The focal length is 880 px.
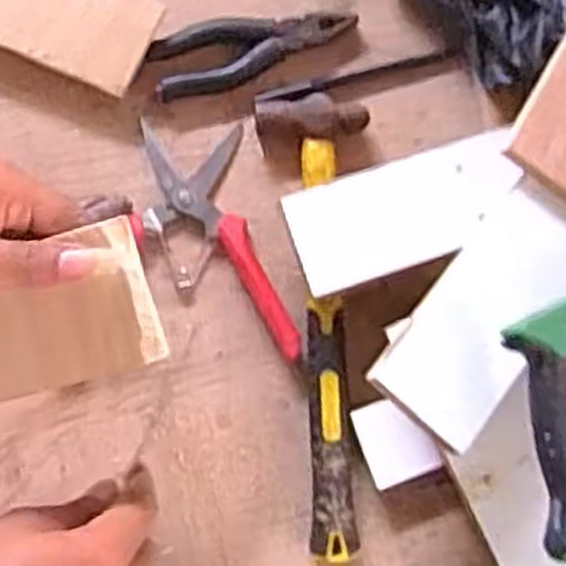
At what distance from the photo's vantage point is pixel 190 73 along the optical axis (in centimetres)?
59.0

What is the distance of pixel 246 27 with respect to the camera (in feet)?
1.943

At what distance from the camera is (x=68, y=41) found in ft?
1.878

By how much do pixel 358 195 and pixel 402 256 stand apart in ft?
0.149

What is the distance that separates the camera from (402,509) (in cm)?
56.7

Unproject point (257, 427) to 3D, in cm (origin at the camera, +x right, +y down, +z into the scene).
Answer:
(-1.6, 8.8, 56.6)

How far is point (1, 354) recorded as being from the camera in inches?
17.69

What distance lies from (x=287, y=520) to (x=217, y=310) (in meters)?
0.134

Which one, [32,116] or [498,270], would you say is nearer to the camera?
[498,270]

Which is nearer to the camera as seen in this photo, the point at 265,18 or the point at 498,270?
the point at 498,270

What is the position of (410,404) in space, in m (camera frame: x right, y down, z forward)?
(0.068, 0.063, 0.484)

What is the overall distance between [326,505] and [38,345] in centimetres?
20.4

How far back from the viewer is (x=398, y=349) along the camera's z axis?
1.625 feet

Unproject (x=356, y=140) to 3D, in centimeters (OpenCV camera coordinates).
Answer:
(4.9, -9.7, 58.5)

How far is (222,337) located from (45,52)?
22.2 cm

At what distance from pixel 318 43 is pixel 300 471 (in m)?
0.284

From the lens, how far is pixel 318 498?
547 mm

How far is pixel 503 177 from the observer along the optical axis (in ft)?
1.758

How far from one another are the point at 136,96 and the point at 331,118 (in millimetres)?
133

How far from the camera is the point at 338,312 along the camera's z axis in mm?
561
